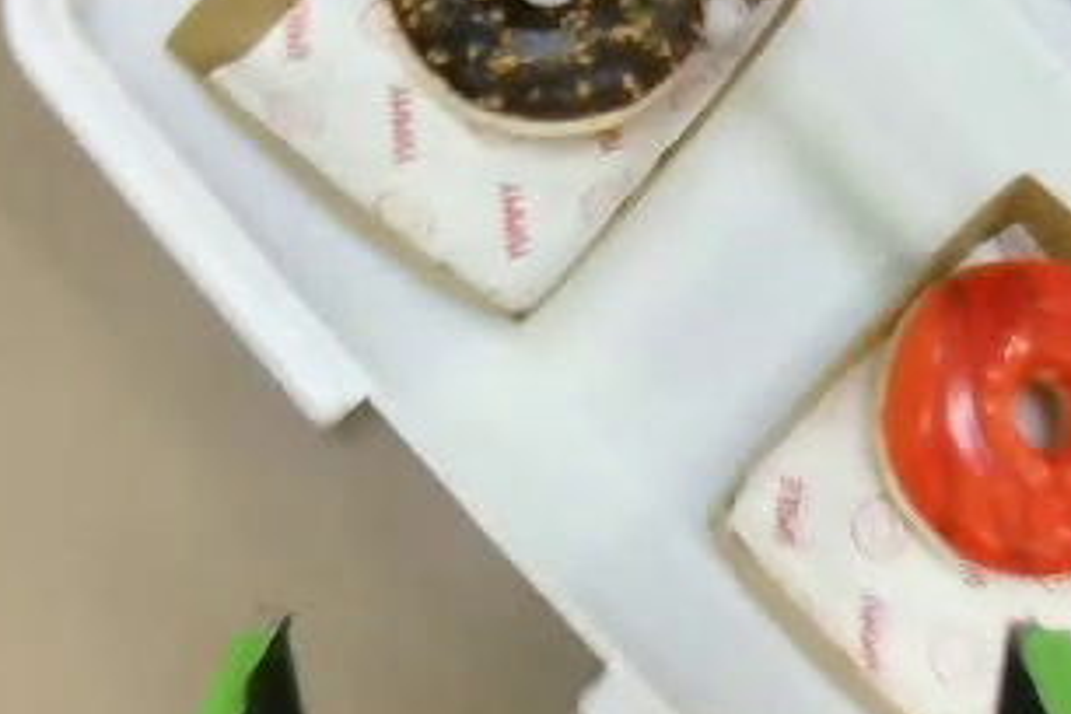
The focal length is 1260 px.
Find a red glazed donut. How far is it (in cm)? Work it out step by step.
Pixel: (1009, 348)
Opposite edges: (1032, 260), (1032, 575)
Span in pixels = 575 - 260 = 315 px
Real span: about 8.8 cm
Distance = focal length * real span / span in pixels = 1260 * 8.8 / 315 = 35.2 cm
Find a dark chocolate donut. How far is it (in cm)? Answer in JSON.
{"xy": [596, 54], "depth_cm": 34.1}
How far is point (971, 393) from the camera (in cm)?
33.0
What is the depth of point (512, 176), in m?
0.365
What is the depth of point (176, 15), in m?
0.359
